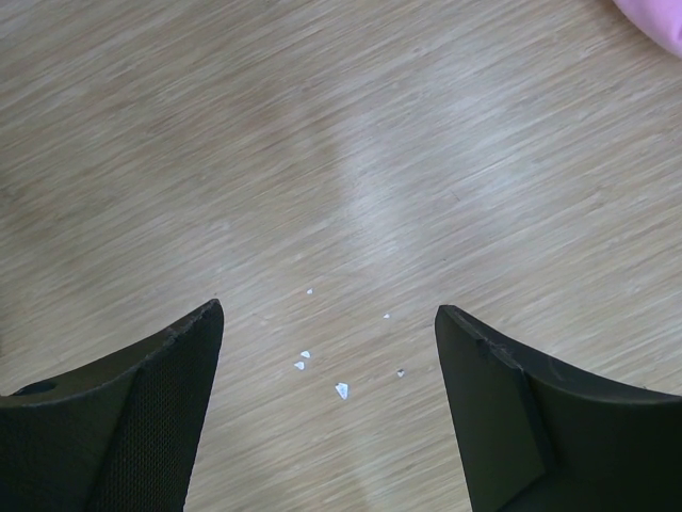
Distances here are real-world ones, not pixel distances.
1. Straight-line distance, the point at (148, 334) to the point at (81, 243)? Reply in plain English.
Looks like 7 centimetres.
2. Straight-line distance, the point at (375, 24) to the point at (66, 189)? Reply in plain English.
Looks like 20 centimetres.
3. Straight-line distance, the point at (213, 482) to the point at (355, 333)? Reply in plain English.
Looks like 18 centimetres.
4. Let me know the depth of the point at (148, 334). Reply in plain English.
It's roughly 29 centimetres from the lens.
